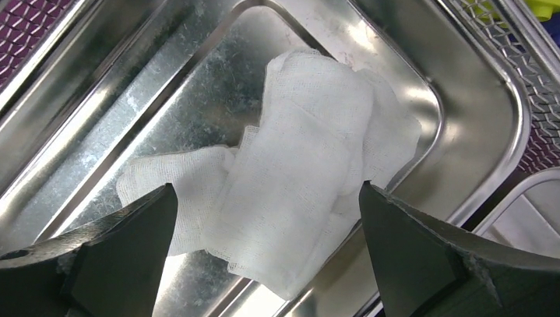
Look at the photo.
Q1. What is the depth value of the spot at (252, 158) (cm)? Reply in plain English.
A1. 15.0 cm from the camera.

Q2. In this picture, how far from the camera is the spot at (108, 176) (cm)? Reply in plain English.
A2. 15.7 cm.

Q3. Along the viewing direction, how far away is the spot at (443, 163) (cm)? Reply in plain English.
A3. Roughly 16.0 cm.

